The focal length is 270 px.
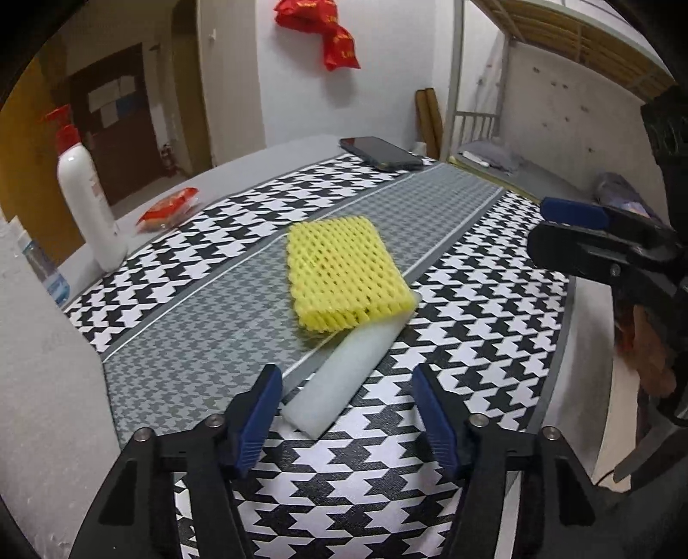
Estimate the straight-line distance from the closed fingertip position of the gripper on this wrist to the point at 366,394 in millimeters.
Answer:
18

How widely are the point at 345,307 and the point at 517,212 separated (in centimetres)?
28.4

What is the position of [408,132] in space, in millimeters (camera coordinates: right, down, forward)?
(510, -1359, 1802)

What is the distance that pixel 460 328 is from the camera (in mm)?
158

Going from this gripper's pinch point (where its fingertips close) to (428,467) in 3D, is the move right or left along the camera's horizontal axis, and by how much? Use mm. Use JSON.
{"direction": "right", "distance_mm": 39}

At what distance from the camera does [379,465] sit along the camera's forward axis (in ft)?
0.347

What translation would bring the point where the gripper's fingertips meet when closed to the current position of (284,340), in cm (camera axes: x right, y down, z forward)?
(-3.7, -1.0, 2.4)

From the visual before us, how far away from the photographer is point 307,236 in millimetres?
192

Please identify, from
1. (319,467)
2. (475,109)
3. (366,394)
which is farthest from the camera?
(475,109)

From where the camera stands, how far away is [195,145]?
194.5 centimetres

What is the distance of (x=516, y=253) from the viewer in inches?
8.43

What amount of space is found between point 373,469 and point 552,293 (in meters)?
0.202

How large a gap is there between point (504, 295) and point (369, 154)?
0.287 meters

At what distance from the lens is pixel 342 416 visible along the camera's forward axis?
12.4 centimetres

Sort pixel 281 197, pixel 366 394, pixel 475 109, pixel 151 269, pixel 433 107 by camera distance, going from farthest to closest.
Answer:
pixel 433 107, pixel 475 109, pixel 281 197, pixel 151 269, pixel 366 394

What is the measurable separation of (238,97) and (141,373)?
4.937 ft

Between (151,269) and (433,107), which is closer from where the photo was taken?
(151,269)

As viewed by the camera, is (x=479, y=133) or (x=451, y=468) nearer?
(x=451, y=468)

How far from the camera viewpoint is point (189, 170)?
222.0 centimetres

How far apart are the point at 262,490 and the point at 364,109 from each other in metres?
1.840

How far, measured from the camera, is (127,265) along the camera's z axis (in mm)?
209

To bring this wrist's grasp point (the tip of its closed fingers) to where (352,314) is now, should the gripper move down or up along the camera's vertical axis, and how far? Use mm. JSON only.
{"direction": "up", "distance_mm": 27}

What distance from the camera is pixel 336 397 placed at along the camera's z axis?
0.121 meters

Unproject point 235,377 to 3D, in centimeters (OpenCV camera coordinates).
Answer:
(-6.3, 4.4, 13.7)

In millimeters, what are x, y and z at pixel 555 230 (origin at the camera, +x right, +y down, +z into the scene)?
(79, -26, 74)

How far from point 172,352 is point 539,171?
2071mm

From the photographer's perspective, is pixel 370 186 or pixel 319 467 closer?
pixel 319 467
